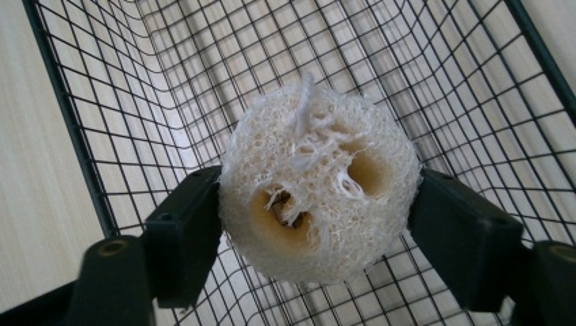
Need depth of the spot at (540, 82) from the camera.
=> It's 6 inches away.
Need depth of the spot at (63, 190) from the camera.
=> It's about 8 inches away.
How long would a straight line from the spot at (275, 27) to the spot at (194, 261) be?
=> roughly 6 inches
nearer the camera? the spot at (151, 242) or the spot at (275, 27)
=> Pretty sure it's the spot at (151, 242).
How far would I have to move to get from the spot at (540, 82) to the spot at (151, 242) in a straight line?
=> It comes to 8 inches.
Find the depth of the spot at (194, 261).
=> About 3 inches from the camera.
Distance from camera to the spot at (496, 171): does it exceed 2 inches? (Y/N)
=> Y
